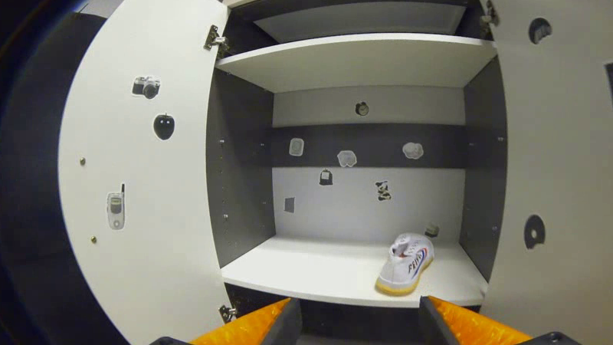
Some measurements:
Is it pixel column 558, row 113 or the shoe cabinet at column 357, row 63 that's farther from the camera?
the shoe cabinet at column 357, row 63
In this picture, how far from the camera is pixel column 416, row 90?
about 543 mm
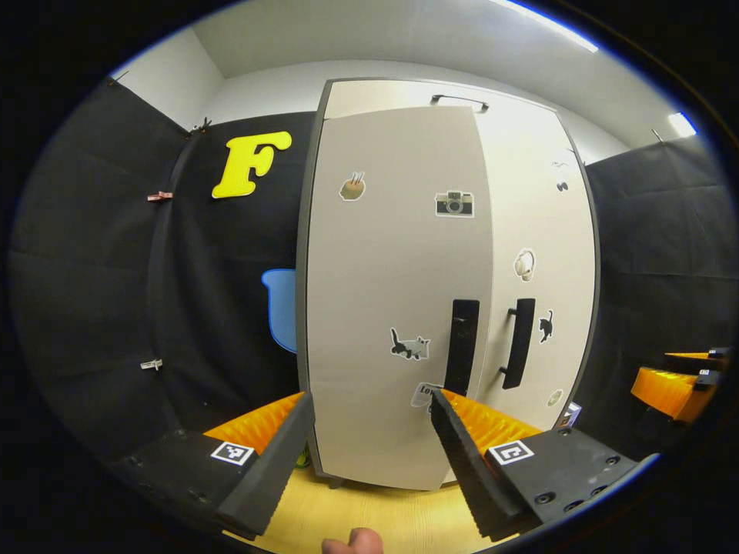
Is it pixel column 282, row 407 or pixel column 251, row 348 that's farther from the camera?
pixel column 251, row 348
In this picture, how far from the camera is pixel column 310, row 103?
about 801 mm
